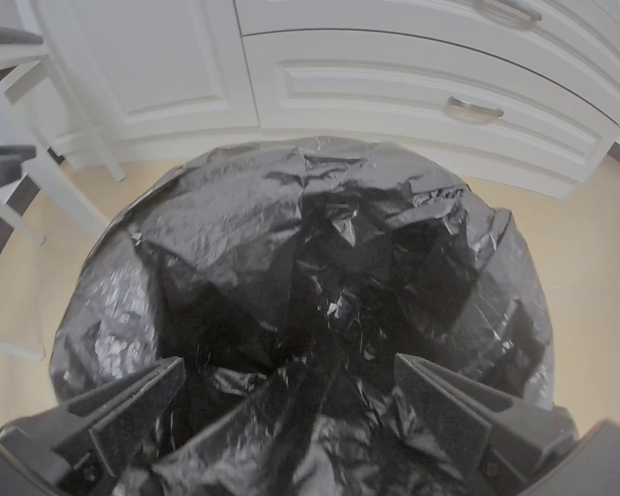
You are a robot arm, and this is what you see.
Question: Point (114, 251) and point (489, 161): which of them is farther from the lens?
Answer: Point (489, 161)

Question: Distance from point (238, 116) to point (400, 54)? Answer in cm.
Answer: 31.5 centimetres

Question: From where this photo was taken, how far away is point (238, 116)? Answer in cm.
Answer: 40.6 centimetres

